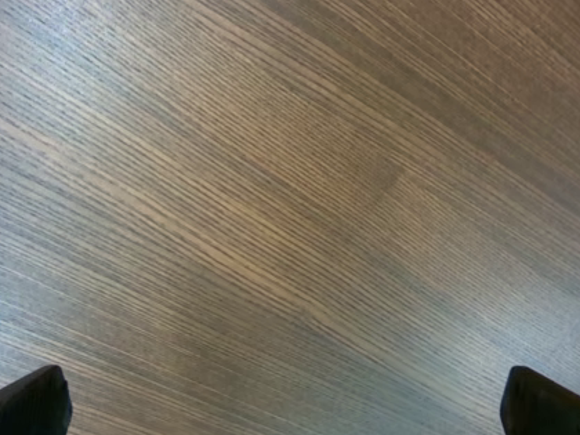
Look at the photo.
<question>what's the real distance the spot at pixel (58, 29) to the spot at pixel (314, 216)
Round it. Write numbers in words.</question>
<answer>Fifteen centimetres.</answer>
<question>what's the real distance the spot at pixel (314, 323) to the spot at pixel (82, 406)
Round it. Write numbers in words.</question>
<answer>Thirteen centimetres.</answer>
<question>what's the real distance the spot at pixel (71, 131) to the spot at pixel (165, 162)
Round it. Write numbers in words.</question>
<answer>Four centimetres.</answer>
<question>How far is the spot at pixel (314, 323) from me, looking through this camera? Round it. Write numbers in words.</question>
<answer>Twenty-five centimetres.</answer>
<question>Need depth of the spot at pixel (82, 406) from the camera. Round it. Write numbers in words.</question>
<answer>Twenty-three centimetres.</answer>
